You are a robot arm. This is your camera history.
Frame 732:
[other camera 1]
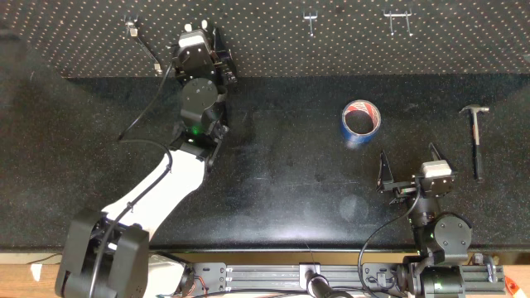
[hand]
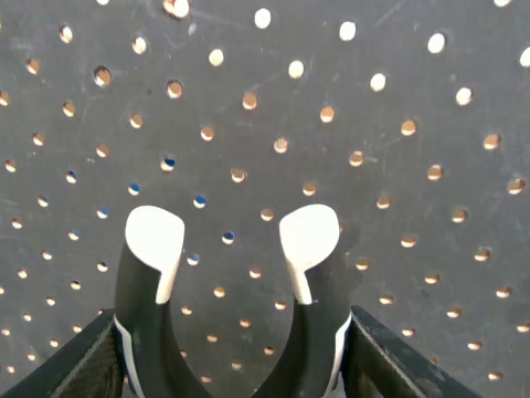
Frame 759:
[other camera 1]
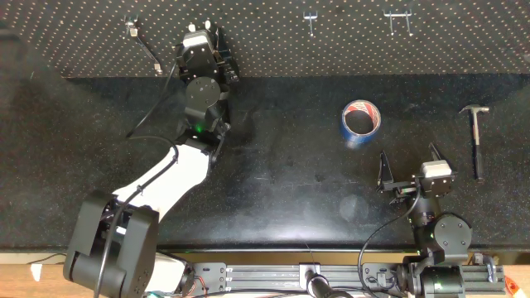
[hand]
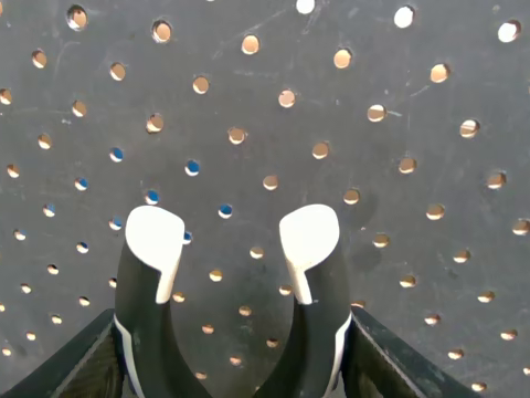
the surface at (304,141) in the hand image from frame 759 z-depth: 11 centimetres
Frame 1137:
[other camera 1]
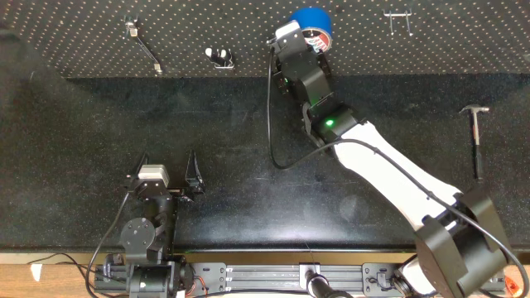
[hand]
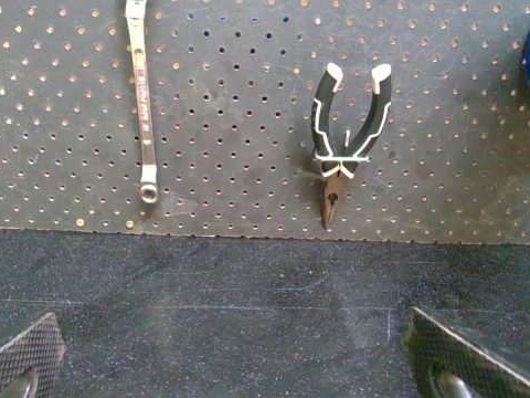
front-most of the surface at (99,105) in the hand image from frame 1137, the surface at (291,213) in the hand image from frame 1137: the surface at (99,105) in the hand image from frame 1137
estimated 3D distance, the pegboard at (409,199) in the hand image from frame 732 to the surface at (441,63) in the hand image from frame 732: 4 centimetres
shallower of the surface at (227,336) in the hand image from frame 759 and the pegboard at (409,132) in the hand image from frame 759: the pegboard at (409,132) in the hand image from frame 759
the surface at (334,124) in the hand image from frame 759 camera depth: 11 centimetres
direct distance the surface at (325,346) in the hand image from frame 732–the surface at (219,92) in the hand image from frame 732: 8 centimetres
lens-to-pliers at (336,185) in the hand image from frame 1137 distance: 34 centimetres
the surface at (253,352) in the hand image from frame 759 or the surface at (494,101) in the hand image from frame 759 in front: the surface at (494,101) in the hand image from frame 759
